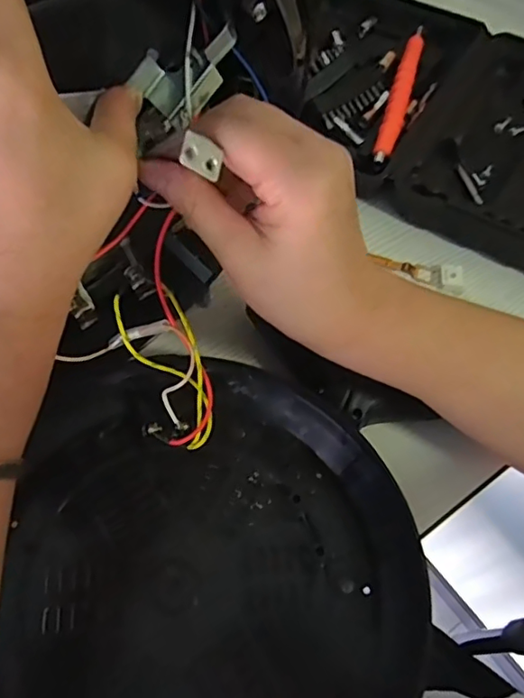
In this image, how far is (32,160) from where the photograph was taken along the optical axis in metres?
0.176

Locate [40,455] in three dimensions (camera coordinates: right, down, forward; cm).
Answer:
(-13.6, 6.6, 32.8)

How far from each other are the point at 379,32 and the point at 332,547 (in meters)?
0.466

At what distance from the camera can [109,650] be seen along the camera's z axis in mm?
278

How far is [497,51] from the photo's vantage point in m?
0.504

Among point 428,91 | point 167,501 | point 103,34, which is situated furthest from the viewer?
point 428,91

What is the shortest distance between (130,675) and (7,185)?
0.792ft

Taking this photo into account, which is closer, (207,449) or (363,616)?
(363,616)

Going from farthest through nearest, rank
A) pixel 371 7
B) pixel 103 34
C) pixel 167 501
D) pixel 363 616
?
pixel 371 7, pixel 167 501, pixel 363 616, pixel 103 34

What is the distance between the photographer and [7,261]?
0.602 ft

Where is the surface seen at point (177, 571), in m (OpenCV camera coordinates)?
(-0.047, 0.124, 0.295)

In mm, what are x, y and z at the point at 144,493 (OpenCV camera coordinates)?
(-70, 87, 319)

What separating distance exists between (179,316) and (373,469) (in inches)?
5.53

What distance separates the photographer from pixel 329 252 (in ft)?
0.727

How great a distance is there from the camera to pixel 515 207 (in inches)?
16.60

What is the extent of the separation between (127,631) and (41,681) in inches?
1.92

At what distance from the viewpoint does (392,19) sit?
1.741ft

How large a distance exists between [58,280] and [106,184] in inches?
1.55

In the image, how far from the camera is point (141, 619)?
0.284 m

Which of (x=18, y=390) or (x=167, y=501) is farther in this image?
(x=167, y=501)

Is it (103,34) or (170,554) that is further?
(170,554)

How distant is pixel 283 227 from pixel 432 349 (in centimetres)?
9.5

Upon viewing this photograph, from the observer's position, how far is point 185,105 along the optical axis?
254 millimetres
